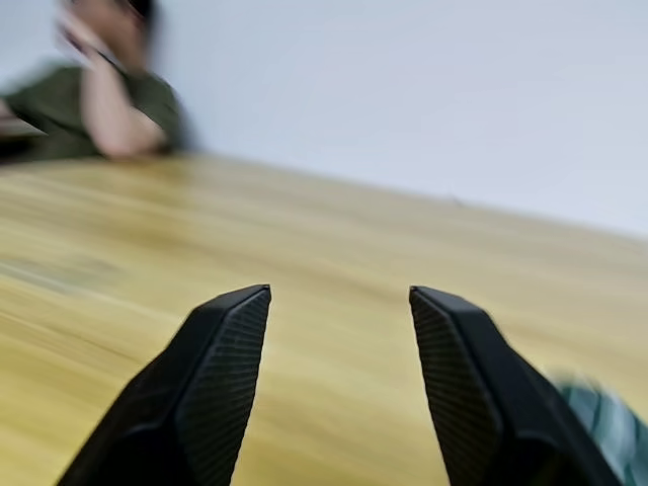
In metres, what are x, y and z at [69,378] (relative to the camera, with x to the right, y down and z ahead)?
(-0.143, 0.063, 0.168)

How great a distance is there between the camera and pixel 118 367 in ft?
0.59

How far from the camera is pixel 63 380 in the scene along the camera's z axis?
0.17m

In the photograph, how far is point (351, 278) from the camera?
319 mm

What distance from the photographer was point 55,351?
0.593 ft

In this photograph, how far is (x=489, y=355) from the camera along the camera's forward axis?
0.06 metres

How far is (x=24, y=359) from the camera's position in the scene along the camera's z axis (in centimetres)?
17.2

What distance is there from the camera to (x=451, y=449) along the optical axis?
69 mm

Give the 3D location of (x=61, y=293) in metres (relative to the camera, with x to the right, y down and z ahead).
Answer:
(-0.199, 0.022, 0.227)

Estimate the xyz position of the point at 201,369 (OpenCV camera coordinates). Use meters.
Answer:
(-0.025, 0.020, 0.059)

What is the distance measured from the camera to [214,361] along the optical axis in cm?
6.3

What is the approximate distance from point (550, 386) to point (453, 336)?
0.062ft

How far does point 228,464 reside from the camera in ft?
0.23
